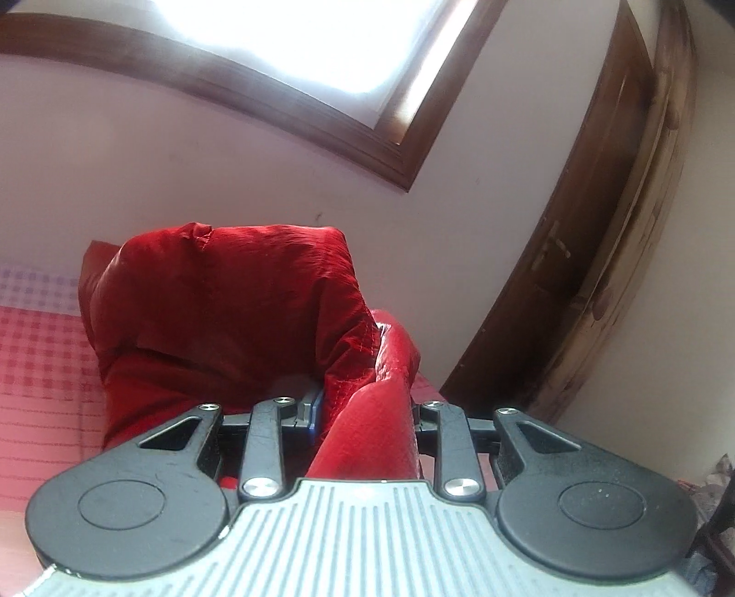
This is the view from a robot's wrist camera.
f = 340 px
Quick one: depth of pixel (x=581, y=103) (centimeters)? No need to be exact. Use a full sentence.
From where the picture was taken, pixel (x=581, y=103) is about 77 cm away.
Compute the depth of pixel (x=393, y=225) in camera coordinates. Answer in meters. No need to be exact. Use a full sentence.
From where the picture was taken, pixel (x=393, y=225) is about 0.66 m away.
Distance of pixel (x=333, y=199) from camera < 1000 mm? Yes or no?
Yes.
